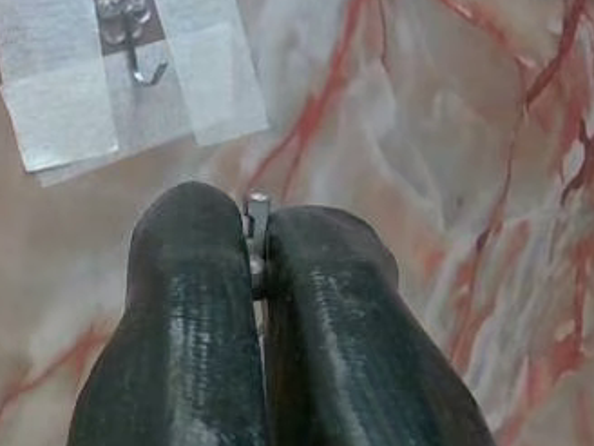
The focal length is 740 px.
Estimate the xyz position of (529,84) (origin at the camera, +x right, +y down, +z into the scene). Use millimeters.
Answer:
(123, -75, 410)

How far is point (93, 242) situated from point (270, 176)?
79mm

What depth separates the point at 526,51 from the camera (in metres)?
0.402

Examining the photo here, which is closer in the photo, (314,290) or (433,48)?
(314,290)

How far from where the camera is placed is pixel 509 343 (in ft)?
1.458

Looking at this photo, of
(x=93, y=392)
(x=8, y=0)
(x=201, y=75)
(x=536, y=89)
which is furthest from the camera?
(x=536, y=89)

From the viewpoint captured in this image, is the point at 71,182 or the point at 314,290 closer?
the point at 314,290

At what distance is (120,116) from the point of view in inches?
9.08

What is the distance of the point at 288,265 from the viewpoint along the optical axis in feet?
0.265

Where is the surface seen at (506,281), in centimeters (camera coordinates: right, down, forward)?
(11.5, 3.3, 43.0)

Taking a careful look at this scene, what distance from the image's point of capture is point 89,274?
0.767 feet

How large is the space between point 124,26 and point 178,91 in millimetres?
30

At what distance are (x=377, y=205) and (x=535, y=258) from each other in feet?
0.516

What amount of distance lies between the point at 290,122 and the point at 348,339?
22.4 centimetres

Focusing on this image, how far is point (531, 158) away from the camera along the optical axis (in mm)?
425

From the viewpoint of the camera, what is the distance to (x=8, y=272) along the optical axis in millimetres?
213

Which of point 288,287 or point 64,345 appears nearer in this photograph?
point 288,287

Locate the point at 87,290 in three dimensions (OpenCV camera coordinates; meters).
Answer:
(-0.069, 0.023, 0.234)

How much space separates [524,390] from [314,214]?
41.1 centimetres

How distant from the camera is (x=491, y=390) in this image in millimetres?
440

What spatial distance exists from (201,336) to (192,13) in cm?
19.8

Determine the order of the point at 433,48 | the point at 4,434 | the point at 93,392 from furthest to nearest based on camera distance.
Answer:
the point at 433,48
the point at 4,434
the point at 93,392

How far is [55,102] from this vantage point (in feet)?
0.701
